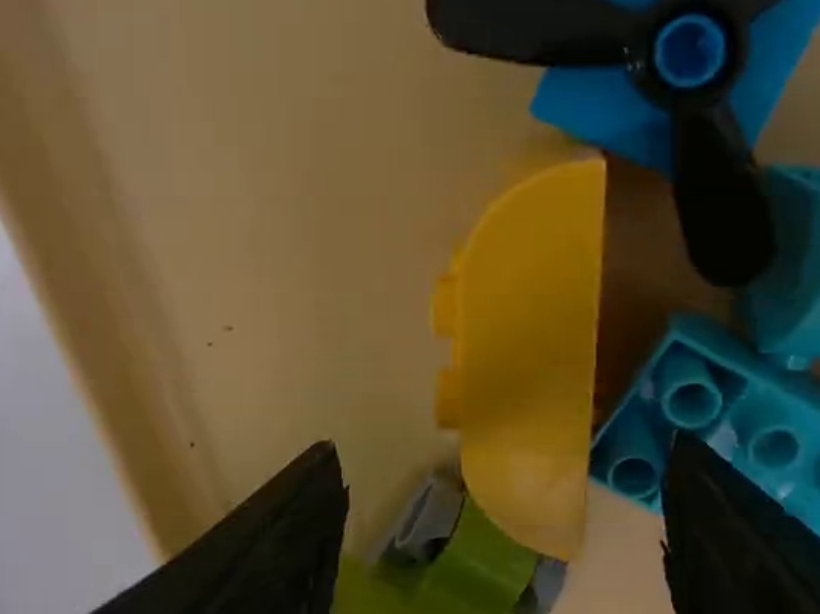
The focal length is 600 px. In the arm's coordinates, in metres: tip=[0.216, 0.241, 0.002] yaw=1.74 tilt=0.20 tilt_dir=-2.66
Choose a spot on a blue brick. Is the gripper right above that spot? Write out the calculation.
Blue brick: pixel (779, 447)
Where the gripper would land: (502, 468)
Gap right in the picture ≈ 0.046 m
Gap up in the picture ≈ -0.002 m
Picture right, in the arm's axes = (cos(yaw), sin(yaw)) = (cos(1.74), sin(1.74)) = (-0.168, 0.986)
Picture up, in the arm's axes = (-sin(yaw), cos(yaw)) = (-0.986, -0.168)
Move = gap right × picture right + gap up × picture up = 0.046 × (-0.168, 0.986) + (-0.002) × (-0.986, -0.168) = (-0.006, 0.046) m
Target = tip + move = (0.216, 0.241) + (-0.006, 0.046) = (0.210, 0.287) m
Length of the move = √((-0.006)² + 0.046²) = 0.046 m
Lined up (within 0.02 m)? 0.046 ≥ 0.02, so no
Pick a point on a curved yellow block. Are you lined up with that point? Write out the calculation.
Curved yellow block: pixel (531, 354)
Where the gripper would land: (502, 468)
Gap right in the picture ≈ 0.004 m
Gap up in the picture ≈ 0.021 m
Picture right, in the arm's axes = (cos(yaw), sin(yaw)) = (cos(1.74), sin(1.74)) = (-0.168, 0.986)
Picture up, in the arm's axes = (-sin(yaw), cos(yaw)) = (-0.986, -0.168)
Move = gap right × picture right + gap up × picture up = 0.004 × (-0.168, 0.986) + 0.021 × (-0.986, -0.168) = (-0.021, 0.000) m
Target = tip + move = (0.216, 0.241) + (-0.021, 0.000) = (0.195, 0.241) m
Length of the move = √((-0.021)² + 0.000²) = 0.021 m
Lined up (within 0.02 m)? 0.021 ≥ 0.02, so no
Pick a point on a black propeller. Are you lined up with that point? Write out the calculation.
Black propeller: pixel (705, 45)
Where the gripper would land: (502, 468)
Gap right in the picture ≈ 0.026 m
Gap up in the picture ≈ 0.064 m
Picture right, in the arm's axes = (cos(yaw), sin(yaw)) = (cos(1.74), sin(1.74)) = (-0.168, 0.986)
Picture up, in the arm's axes = (-sin(yaw), cos(yaw)) = (-0.986, -0.168)
Move = gap right × picture right + gap up × picture up = 0.026 × (-0.168, 0.986) + 0.064 × (-0.986, -0.168) = (-0.067, 0.015) m
Target = tip + move = (0.216, 0.241) + (-0.067, 0.015) = (0.149, 0.256) m
Length of the move = √((-0.067)² + 0.015²) = 0.069 m
Lined up (within 0.02 m)? 0.069 ≥ 0.02, so no
